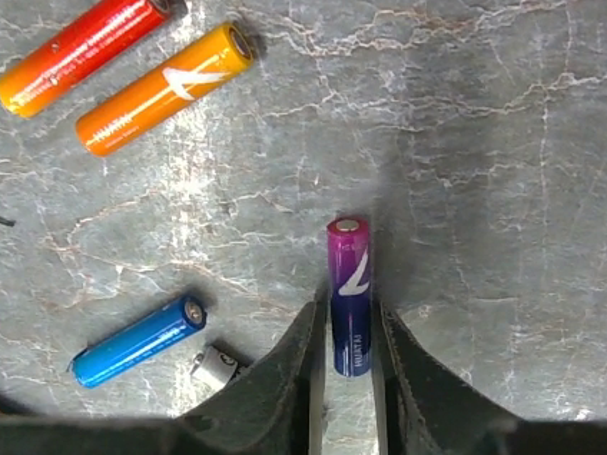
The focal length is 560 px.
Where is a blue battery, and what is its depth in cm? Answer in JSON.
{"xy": [176, 321], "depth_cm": 14.6}
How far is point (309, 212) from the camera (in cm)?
14.0
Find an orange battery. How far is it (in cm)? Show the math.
Pixel: (218, 56)
Edges: (82, 141), (245, 39)
Apparent size = √((245 − 82)² + (141 − 39)²) = 192 px
Real size ≈ 4.3 cm
Distance = focal length × real size ÷ apparent size = 560 × 4.3 ÷ 192 = 12.5 cm
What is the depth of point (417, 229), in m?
0.14
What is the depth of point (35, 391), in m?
0.17
